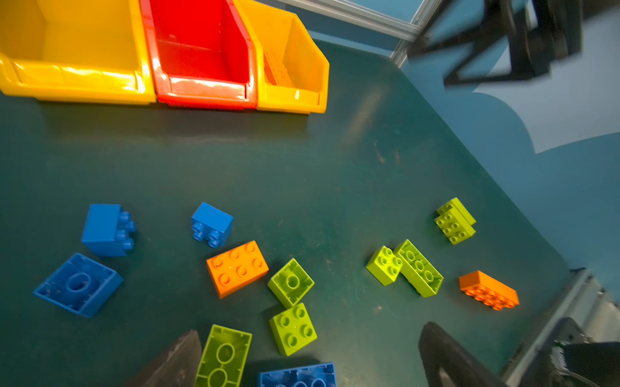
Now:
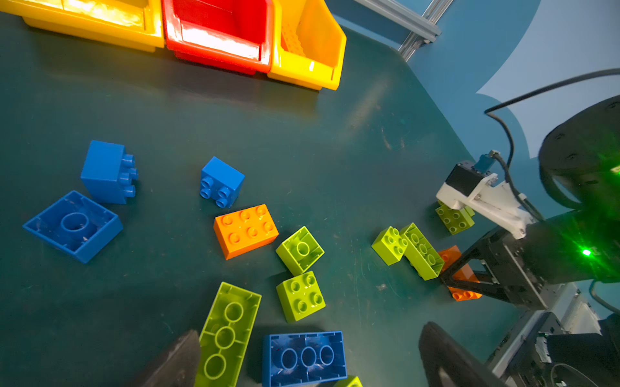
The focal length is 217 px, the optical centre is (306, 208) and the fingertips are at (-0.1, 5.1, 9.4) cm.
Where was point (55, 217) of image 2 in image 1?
[61, 280]
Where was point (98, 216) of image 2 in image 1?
[99, 273]
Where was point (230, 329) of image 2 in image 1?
[222, 371]
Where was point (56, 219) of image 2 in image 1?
[62, 281]
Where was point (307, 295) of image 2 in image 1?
[297, 328]
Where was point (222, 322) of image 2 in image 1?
[214, 364]
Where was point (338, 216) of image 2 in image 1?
[330, 240]
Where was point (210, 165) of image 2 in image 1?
[199, 211]
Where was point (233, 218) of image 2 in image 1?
[223, 259]
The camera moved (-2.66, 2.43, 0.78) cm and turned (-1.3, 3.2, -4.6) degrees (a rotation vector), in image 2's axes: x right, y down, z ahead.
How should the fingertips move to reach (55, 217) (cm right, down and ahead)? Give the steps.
Match in image 1: (61, 280)
Lens distortion: small, but non-square pixels can throw off triangulation
Estimated depth ~ 13.7 cm
Right of the camera ~ -15.9 cm
Down from the camera ~ 0.4 cm
Offset = (right, down, depth) - fingertips = (-15.9, 0.4, 13.7) - (-0.1, 5.1, 9.4) = (-15.8, -4.7, 4.3) cm
Is that point where the fingertips would close? no
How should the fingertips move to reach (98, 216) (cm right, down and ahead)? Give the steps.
Match in image 1: (99, 273)
Lens distortion: small, but non-square pixels can throw off triangulation
Estimated depth ~ 15.0 cm
Right of the camera = (x - centre x) * depth / focal length = (98 - 306) * 15.0 / 217 = -14.4 cm
Down from the camera = (y - centre y) * depth / focal length = (216 - 208) * 15.0 / 217 = 0.6 cm
Offset = (right, down, depth) - fingertips = (-14.4, 0.6, 15.0) - (-0.1, 5.1, 9.4) = (-14.3, -4.5, 5.6) cm
Is that point where the fingertips would close? no
